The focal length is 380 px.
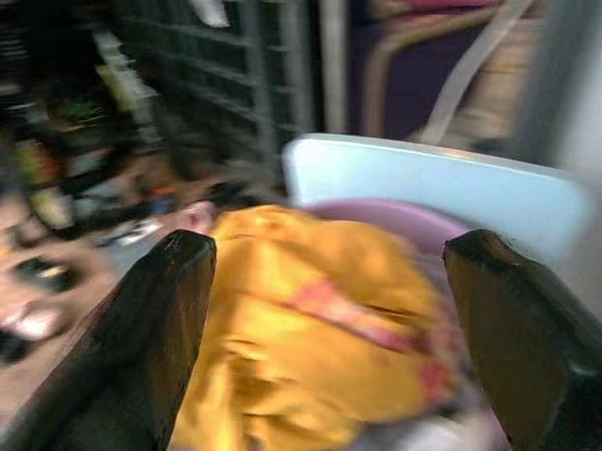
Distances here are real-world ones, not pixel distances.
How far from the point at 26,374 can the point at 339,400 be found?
1094 mm

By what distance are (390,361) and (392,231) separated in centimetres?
26.3

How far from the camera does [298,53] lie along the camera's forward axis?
3.619ft

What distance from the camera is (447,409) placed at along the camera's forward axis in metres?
0.274

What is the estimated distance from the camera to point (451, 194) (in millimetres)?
469

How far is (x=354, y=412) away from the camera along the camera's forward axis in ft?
0.769

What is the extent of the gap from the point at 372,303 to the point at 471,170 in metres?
0.248

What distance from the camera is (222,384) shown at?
0.278 metres

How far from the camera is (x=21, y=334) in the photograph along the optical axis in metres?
1.056

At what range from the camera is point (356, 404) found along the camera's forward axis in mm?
233

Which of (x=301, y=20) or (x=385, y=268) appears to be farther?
(x=301, y=20)

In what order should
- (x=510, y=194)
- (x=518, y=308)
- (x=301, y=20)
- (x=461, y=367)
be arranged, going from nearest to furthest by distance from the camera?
(x=518, y=308) → (x=461, y=367) → (x=510, y=194) → (x=301, y=20)

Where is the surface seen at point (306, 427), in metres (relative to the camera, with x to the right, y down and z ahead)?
(0.004, 0.142, 0.259)

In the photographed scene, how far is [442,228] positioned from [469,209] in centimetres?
5.3

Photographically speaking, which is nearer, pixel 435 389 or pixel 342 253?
pixel 435 389

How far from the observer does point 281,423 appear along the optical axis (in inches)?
10.35

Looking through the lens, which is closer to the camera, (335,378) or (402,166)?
(335,378)

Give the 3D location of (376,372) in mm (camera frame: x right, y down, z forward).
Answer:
(47, 94, 233)

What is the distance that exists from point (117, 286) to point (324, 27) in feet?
4.084

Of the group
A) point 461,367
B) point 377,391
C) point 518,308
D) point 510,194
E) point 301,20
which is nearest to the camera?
point 518,308

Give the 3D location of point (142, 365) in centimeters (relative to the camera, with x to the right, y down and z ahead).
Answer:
(-2.6, 2.4, 6.2)

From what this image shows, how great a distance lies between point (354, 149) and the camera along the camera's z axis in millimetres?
508

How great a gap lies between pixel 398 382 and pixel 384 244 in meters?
0.141
